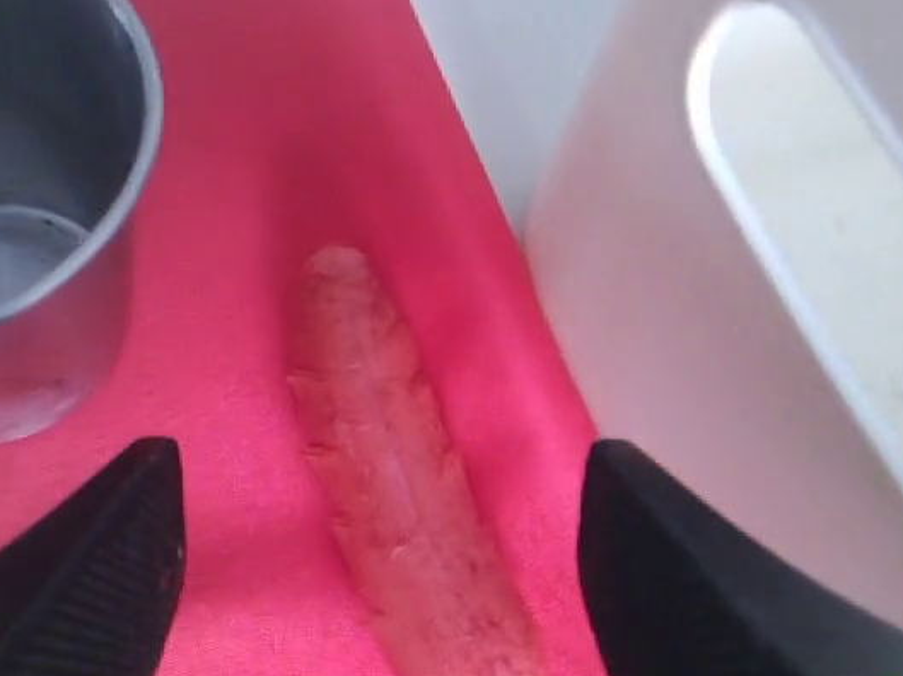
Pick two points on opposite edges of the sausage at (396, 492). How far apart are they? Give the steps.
True span ≈ 2.9 cm
Edge pixels: (329, 521), (461, 465)
Span in pixels = sqrt((461 - 329)^2 + (521 - 465)^2) = 143 px
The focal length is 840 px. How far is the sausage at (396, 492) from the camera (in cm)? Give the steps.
Distance from the camera = focal length * true span / span in pixels = 840 * 2.9 / 143 = 17.0 cm
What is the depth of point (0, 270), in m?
0.186
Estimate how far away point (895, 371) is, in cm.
20.0
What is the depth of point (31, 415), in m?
0.160
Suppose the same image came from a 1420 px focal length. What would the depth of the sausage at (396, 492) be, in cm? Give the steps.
Distance from the camera = focal length * true span / span in pixels = 1420 * 2.9 / 143 = 28.8 cm
